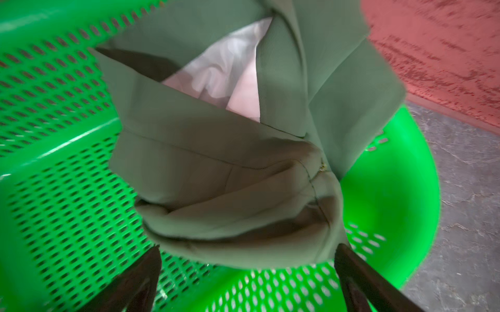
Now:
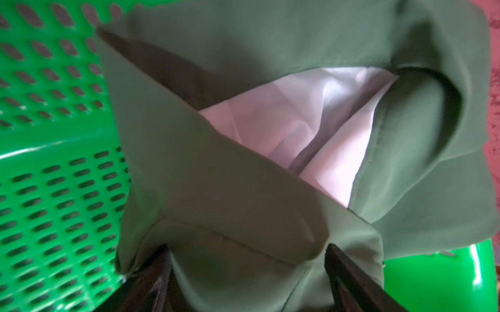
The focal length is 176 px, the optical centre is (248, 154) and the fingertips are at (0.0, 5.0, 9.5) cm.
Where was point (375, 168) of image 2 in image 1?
[270, 85]
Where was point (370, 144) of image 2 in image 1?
[257, 69]
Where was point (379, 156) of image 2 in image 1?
[266, 75]
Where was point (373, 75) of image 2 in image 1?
[262, 25]
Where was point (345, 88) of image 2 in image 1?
[246, 41]
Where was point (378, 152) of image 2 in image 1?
[264, 72]
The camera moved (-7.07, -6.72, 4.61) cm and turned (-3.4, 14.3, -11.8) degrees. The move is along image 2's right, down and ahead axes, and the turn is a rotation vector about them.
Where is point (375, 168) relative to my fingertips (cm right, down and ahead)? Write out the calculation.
Same point in image 1: (270, 85)
Lens distortion: small
With the camera's turn undone = (270, 85) rotated by (3.4, -14.3, 11.8) degrees = (241, 75)
Shift in x = 241 - 375 = -134 px
Pixels from centre = 241 - 248 = -7 px
Depth = (focal length * move right - pixels from centre * move ahead) / shift = (176 * (-7.07) - (-7) * 4.61) / (-134) = (-1244.32 - (-32.27)) / (-134) = -1212.05 / (-134) = 9.0 cm
Right of the camera = (x - centre x) * depth / focal length = (375 - 248) * 9.0 / 176 = 6.5 cm
Down from the camera = (y - centre y) * depth / focal length = (168 - 154) * 9.0 / 176 = 0.7 cm
From the fingertips = (right, down, depth) - fingertips = (6.5, 0.7, 9.0) - (0.0, 5.0, 9.5) = (6.5, -4.3, -0.5) cm
Between the fingers? no
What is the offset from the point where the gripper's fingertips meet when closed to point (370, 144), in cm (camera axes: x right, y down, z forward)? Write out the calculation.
Same point in image 1: (257, 69)
Lens distortion: small
With the camera's turn undone = (257, 69) rotated by (3.4, -14.3, 11.8) degrees = (232, 54)
Shift in x = 232 - 370 = -138 px
Pixels from centre = 232 - 248 = -16 px
Depth = (focal length * move right - pixels from centre * move ahead) / shift = (176 * (-7.07) - (-16) * 4.61) / (-138) = (-1244.32 - (-73.76)) / (-138) = -1170.56 / (-138) = 8.5 cm
Right of the camera = (x - centre x) * depth / focal length = (370 - 248) * 8.5 / 176 = 5.9 cm
Down from the camera = (y - centre y) * depth / focal length = (144 - 154) * 8.5 / 176 = -0.5 cm
From the fingertips = (right, down, depth) - fingertips = (5.9, -0.5, 8.5) - (0.0, 5.0, 9.5) = (5.9, -5.5, -1.0) cm
Between the fingers? no
